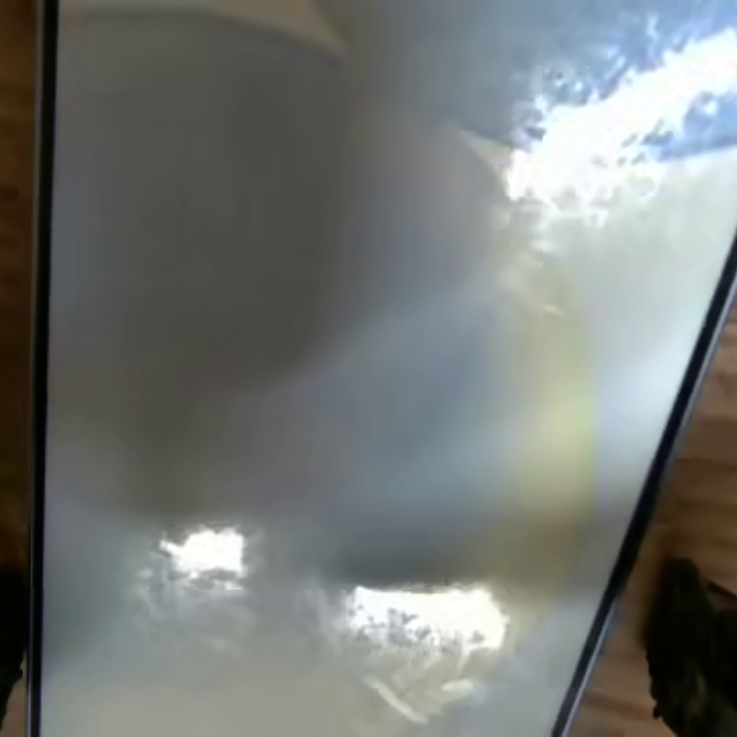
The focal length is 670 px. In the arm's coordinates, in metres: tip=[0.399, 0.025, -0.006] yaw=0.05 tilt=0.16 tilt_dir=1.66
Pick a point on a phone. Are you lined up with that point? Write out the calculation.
Phone: at (402, 203)
Spot straight below the gripper: (341, 605)
Gap right in the image: about 0.007 m
Gap up in the image: about 0.056 m
Image right, in the arm's axes = (cos(yaw), sin(yaw)) = (cos(0.05), sin(0.05)) = (0.999, 0.050)
Image up, in the arm's axes = (-sin(yaw), cos(yaw)) = (-0.050, 0.999)
Move = gap right * image right + gap up * image up = 0.007 * (0.999, 0.050) + 0.056 * (-0.050, 0.999) = (0.004, 0.056) m
Goal = tip + move = (0.399, 0.025) + (0.004, 0.056) = (0.403, 0.081) m
Length of the move = sqrt(0.004^2 + 0.056^2) = 0.056 m
Lined up (within 0.02 m)? 0.056 >= 0.02, so no
